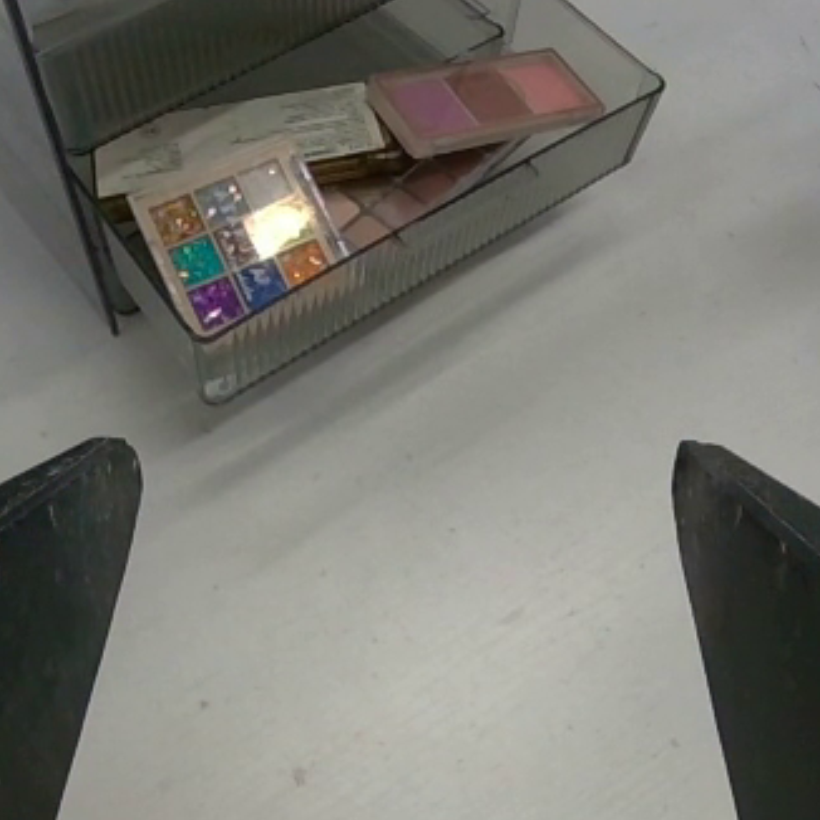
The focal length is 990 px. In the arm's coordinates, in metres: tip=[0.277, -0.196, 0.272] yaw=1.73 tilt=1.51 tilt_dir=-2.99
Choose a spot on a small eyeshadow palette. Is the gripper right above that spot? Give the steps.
Small eyeshadow palette: at (481, 104)
Spot straight below the gripper: (347, 810)
Gap right in the picture ≈ 0.042 m
Gap up in the picture ≈ 0.274 m
Picture right, in the arm's axes = (cos(yaw), sin(yaw)) = (cos(1.73), sin(1.73)) = (-0.159, 0.987)
Picture up, in the arm's axes = (-sin(yaw), cos(yaw)) = (-0.987, -0.159)
Move = gap right × picture right + gap up × picture up = 0.042 × (-0.159, 0.987) + 0.274 × (-0.987, -0.159) = (-0.277, -0.002) m
Target = tip + move = (0.277, -0.196) + (-0.277, -0.002) = (0.000, -0.198) m
Distance to move = √((-0.277)² + (-0.002)²) = 0.277 m
Lined up (within 0.02 m)? 0.277 ≥ 0.02, so no
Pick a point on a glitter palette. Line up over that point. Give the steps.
Glitter palette: at (240, 232)
Spot straight below the gripper: (347, 810)
Gap right in the picture ≈ -0.056 m
Gap up in the picture ≈ 0.197 m
Picture right, in the arm's axes = (cos(yaw), sin(yaw)) = (cos(1.73), sin(1.73)) = (-0.159, 0.987)
Picture up, in the arm's axes = (-sin(yaw), cos(yaw)) = (-0.987, -0.159)
Move = gap right × picture right + gap up × picture up = -0.056 × (-0.159, 0.987) + 0.197 × (-0.987, -0.159) = (-0.186, -0.087) m
Target = tip + move = (0.277, -0.196) + (-0.186, -0.087) = (0.091, -0.283) m
Distance to move = √((-0.186)² + (-0.087)²) = 0.205 m
Already lined up (within 0.02 m)? 0.205 ≥ 0.02, so no
